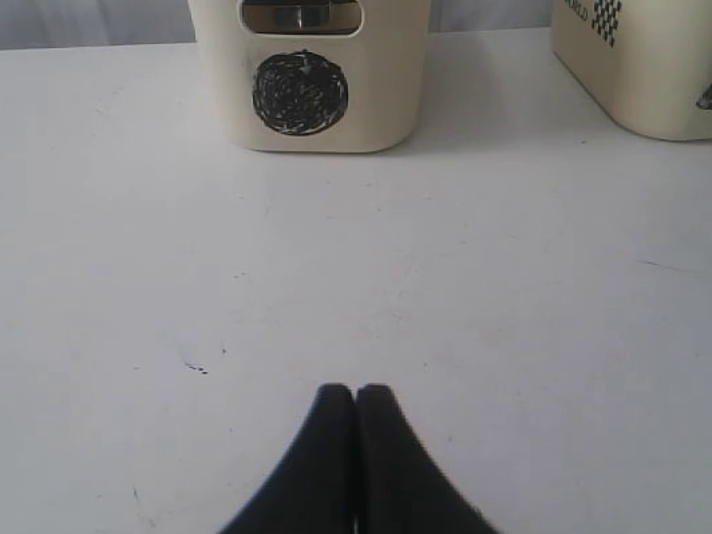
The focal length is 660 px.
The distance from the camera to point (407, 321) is 14.0 inches.
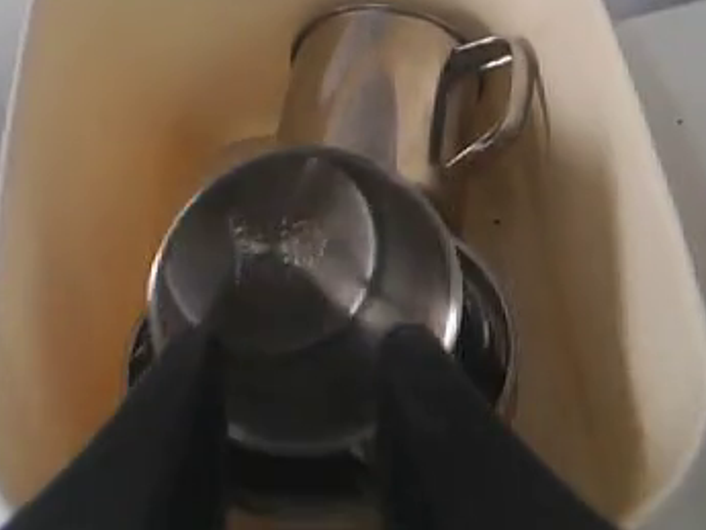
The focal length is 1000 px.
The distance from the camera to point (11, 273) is 10.7 inches.
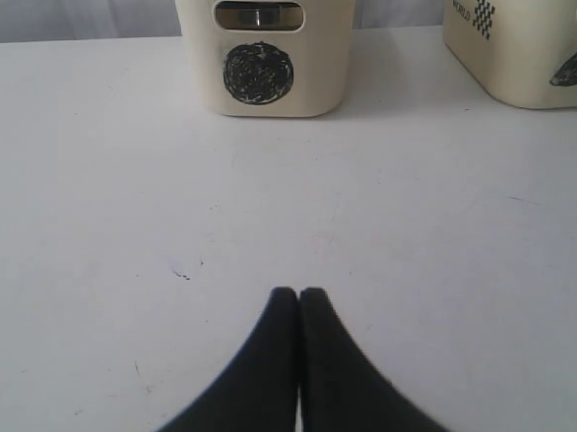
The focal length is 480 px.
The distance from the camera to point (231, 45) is 17.1 inches.
